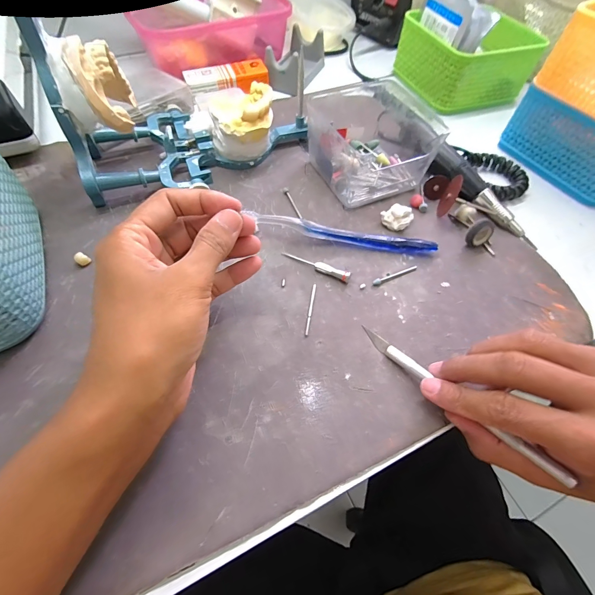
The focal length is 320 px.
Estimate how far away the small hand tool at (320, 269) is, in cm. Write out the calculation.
Edge pixels: (282, 254), (349, 278)
Physical size parallel to the image plane ≈ 5.9 cm
Size in the image = √((349 − 282)² + (278 − 254)²) = 71 px
Depth = focal length × physical size / size in the image = 320 × 5.9 / 71 = 26.6 cm
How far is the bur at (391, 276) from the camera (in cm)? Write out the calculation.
Edge pixels: (372, 285), (416, 266)
Physical size parallel to the image plane ≈ 4.0 cm
Size in the image = √((416 − 372)² + (285 − 266)²) = 48 px
Depth = focal length × physical size / size in the image = 320 × 4.0 / 48 = 26.7 cm
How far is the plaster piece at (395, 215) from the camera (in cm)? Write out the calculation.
Edge pixels: (380, 217), (414, 217)
Physical size parallel to the image plane ≈ 3.0 cm
Size in the image = 414 − 380 = 34 px
Depth = focal length × physical size / size in the image = 320 × 3.0 / 34 = 28.2 cm
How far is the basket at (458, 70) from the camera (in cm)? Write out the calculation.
Edge pixels: (397, 48), (547, 48)
Physical size parallel to the image plane ≈ 19.2 cm
Size in the image = 547 − 397 = 150 px
Depth = focal length × physical size / size in the image = 320 × 19.2 / 150 = 41.0 cm
